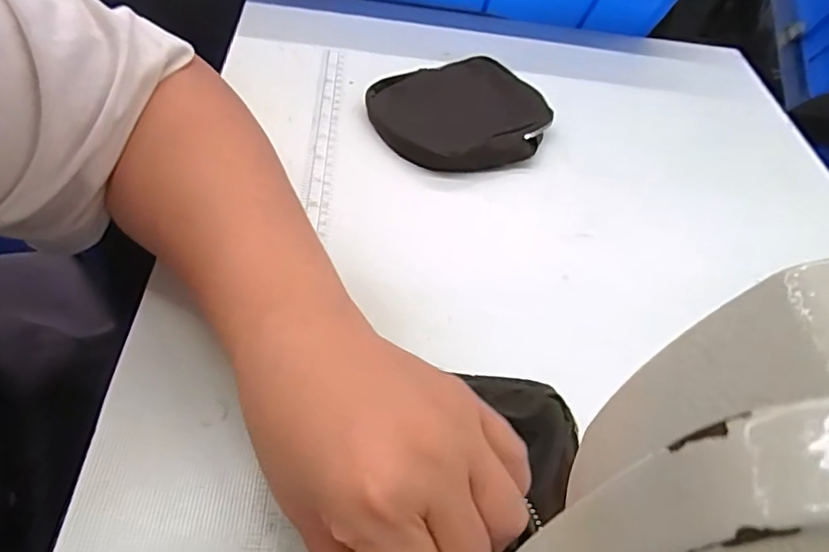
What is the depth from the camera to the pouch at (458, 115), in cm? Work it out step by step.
Edges: (380, 139), (545, 100)
Actual size across the line of sight ≈ 14.0 cm
Size in the image = √((545 - 380)² + (139 - 100)²) = 170 px
Focal length ≈ 570 px
Depth = focal length × actual size / size in the image = 570 × 14.0 / 170 = 46.9 cm
